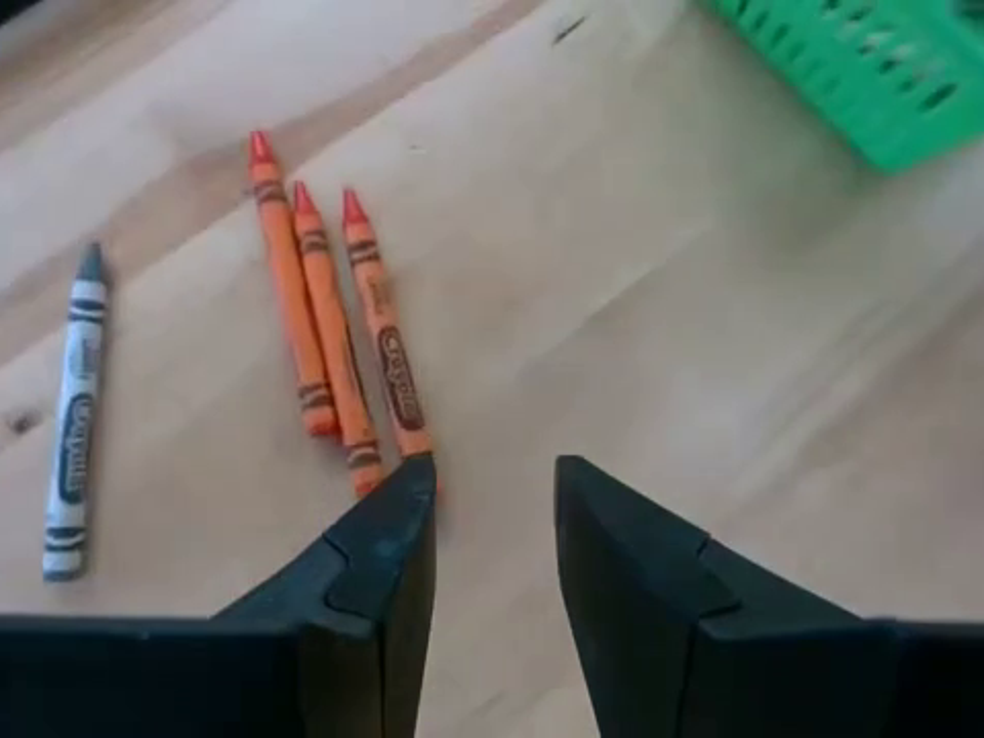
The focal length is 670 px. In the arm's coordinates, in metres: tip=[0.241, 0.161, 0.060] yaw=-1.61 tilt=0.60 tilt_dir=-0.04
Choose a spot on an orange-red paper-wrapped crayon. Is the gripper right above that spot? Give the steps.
Orange-red paper-wrapped crayon: pixel (361, 242)
Where the gripper would land: (479, 511)
Gap right in the image ≈ -0.032 m
Gap up in the image ≈ 0.073 m
Image right, in the arm's axes = (cos(yaw), sin(yaw)) = (cos(-1.61), sin(-1.61)) = (-0.039, -0.999)
Image up, in the arm's axes = (-sin(yaw), cos(yaw)) = (0.999, -0.039)
Move = gap right × image right + gap up × image up = -0.032 × (-0.039, -0.999) + 0.073 × (0.999, -0.039) = (0.074, 0.029) m
New position = tip + move = (0.241, 0.161) + (0.074, 0.029) = (0.315, 0.190) m
Distance to move = √(0.074² + 0.029²) = 0.079 m
Lined up (within 0.02 m)? 0.079 ≥ 0.02, so no
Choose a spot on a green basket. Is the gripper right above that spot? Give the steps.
Green basket: pixel (921, 74)
Where the gripper would land: (479, 511)
Gap right in the image ≈ 0.107 m
Gap up in the image ≈ 0.102 m
Image right, in the arm's axes = (cos(yaw), sin(yaw)) = (cos(-1.61), sin(-1.61)) = (-0.039, -0.999)
Image up, in the arm's axes = (-sin(yaw), cos(yaw)) = (0.999, -0.039)
Move = gap right × image right + gap up × image up = 0.107 × (-0.039, -0.999) + 0.102 × (0.999, -0.039) = (0.098, -0.111) m
New position = tip + move = (0.241, 0.161) + (0.098, -0.111) = (0.339, 0.050) m
Distance to move = √(0.098² + (-0.111)²) = 0.148 m
Lined up (within 0.02 m)? 0.148 ≥ 0.02, so no
